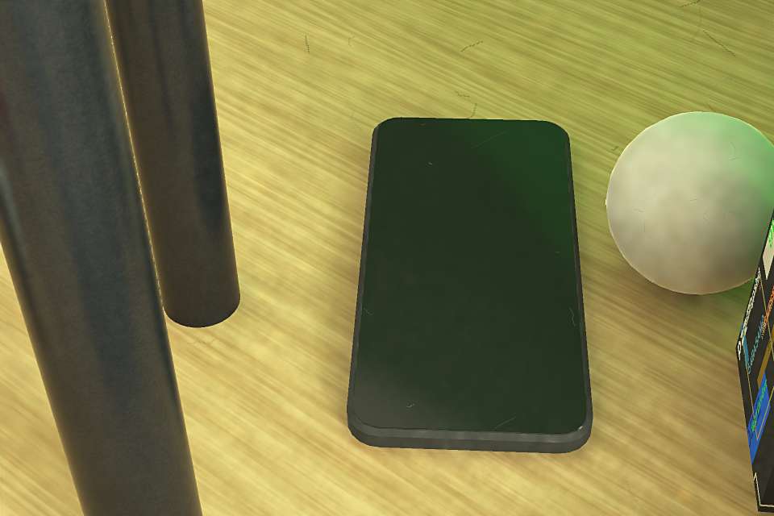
[INFO] pixel (589, 355) depth estimate (cm): 38.6
[INFO] the ball at (693, 201) depth estimate (cm): 36.6
[INFO] the phone at (470, 291) depth estimate (cm): 39.5
[INFO] pixel (525, 276) depth estimate (cm): 39.9
[INFO] pixel (60, 465) depth estimate (cm): 35.8
